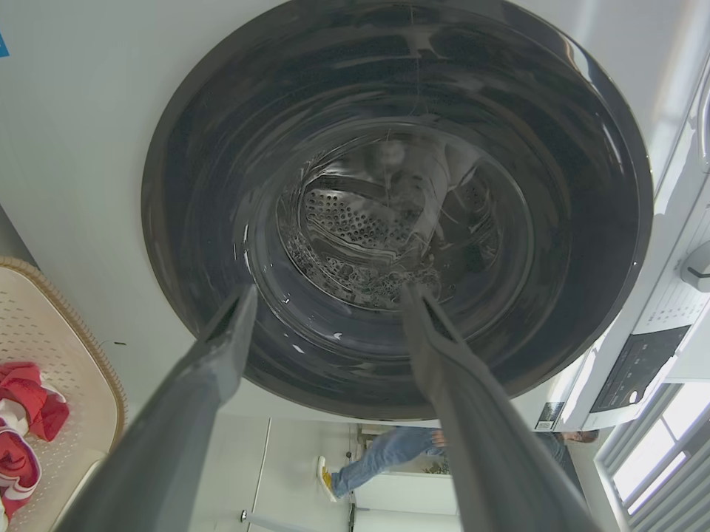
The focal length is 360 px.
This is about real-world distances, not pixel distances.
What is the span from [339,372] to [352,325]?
66 millimetres

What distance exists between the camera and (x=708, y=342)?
0.479 m

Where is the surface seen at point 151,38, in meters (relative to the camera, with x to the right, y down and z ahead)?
(-0.180, -0.202, 0.306)

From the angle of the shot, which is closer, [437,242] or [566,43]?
[566,43]

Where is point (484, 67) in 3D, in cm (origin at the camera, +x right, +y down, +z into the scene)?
(9.7, -15.0, 28.3)

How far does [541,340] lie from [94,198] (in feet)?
1.774

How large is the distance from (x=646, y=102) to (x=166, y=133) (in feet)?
1.335

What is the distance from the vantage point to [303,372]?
0.483 m

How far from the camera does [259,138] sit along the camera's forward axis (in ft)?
1.093

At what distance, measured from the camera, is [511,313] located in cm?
42.3

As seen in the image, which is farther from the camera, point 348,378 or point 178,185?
point 348,378

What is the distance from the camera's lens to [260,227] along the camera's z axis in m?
0.406

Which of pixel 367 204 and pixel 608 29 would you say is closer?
pixel 608 29

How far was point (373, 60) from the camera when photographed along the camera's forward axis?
287 millimetres

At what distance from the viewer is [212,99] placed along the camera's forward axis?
306mm

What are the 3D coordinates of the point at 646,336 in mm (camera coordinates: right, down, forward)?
(353, 86, 449)

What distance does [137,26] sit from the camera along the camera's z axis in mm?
302

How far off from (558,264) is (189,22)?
0.406 meters

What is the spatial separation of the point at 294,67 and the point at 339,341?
327 mm

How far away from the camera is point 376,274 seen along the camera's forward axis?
1.510 feet

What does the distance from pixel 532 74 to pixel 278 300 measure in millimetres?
346
